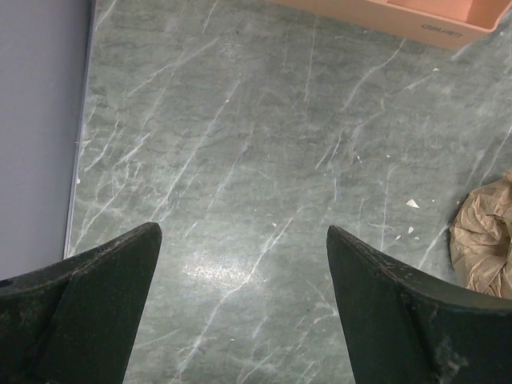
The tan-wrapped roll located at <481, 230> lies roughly 21 cm from the fingertips.
